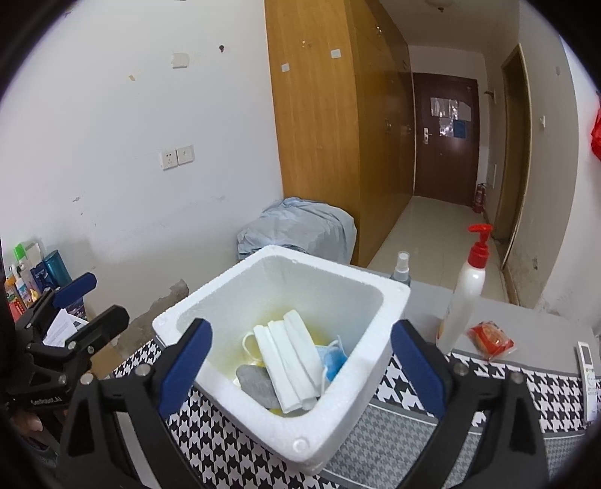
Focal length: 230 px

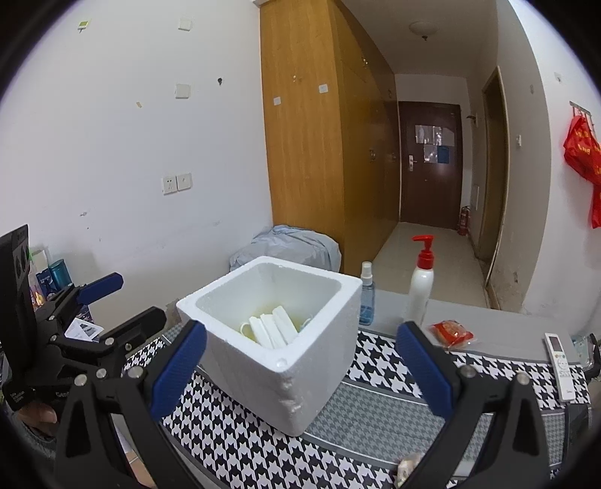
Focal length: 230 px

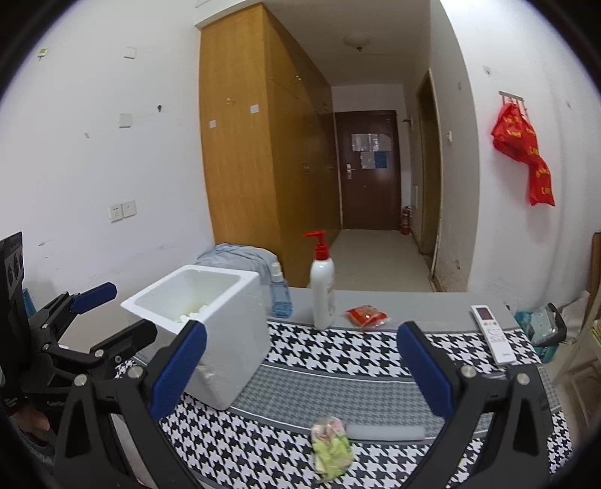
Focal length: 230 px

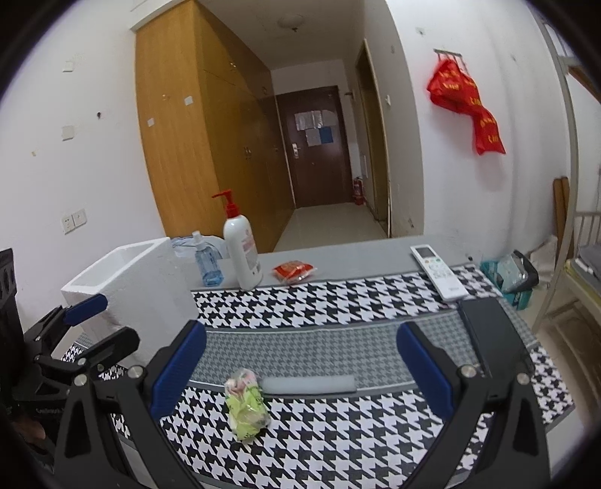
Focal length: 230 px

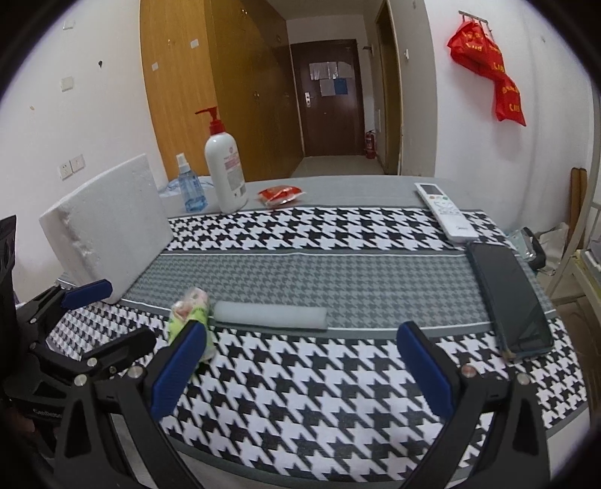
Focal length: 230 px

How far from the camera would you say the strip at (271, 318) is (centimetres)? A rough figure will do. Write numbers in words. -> Twenty centimetres.
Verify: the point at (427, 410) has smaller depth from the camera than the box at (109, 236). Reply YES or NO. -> YES.
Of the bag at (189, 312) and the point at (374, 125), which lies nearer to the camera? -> The bag at (189, 312).
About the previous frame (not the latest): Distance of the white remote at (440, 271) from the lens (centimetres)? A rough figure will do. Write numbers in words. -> Thirty-six centimetres.
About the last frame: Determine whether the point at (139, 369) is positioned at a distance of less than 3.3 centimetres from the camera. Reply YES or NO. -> NO.
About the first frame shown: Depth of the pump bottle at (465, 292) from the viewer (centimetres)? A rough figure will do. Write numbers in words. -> Twenty-three centimetres.
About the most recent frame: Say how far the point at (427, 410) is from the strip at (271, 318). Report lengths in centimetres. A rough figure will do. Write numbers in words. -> Fifteen centimetres.
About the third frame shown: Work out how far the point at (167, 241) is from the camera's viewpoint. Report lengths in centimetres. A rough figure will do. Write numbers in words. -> One hundred thirty-one centimetres.
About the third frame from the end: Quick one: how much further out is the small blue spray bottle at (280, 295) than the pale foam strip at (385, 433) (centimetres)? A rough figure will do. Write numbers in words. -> Twenty-nine centimetres.
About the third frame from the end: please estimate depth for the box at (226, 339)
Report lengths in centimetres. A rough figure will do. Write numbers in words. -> Twenty-eight centimetres.
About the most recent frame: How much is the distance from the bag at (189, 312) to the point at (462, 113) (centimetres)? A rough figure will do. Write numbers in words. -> One hundred forty-one centimetres.
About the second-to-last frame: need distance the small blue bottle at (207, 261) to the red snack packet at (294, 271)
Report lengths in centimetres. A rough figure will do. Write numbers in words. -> Twenty centimetres.
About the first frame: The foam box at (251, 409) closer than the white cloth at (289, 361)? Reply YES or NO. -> YES.
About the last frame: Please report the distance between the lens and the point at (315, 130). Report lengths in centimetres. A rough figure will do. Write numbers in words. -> Three hundred thirty-seven centimetres.
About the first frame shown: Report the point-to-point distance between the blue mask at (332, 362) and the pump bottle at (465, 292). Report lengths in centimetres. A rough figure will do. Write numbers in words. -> Nineteen centimetres.
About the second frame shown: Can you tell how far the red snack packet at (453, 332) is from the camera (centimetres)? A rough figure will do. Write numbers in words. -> Thirty-four centimetres.
